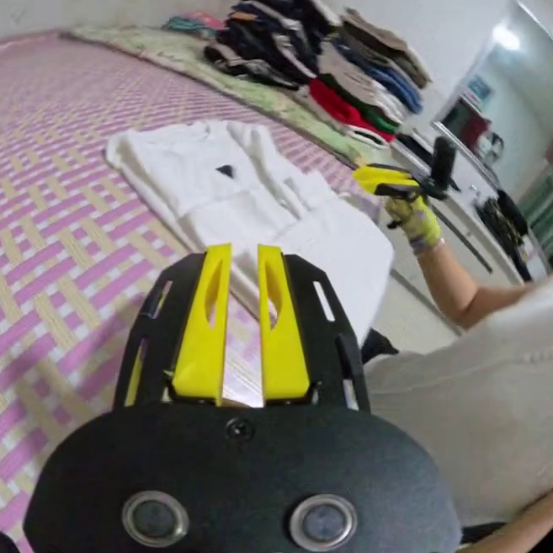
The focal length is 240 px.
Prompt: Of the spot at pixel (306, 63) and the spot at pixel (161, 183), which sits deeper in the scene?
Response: Probably the spot at pixel (306, 63).

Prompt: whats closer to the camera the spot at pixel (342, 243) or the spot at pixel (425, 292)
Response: Should be the spot at pixel (342, 243).

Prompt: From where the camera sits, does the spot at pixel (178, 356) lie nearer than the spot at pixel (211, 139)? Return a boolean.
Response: true

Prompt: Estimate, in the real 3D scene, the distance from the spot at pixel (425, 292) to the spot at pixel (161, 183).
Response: It's about 1.869m.

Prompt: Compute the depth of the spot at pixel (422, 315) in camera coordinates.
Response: About 1.622m.

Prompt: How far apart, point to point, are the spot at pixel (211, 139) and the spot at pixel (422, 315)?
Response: approx 1.838m

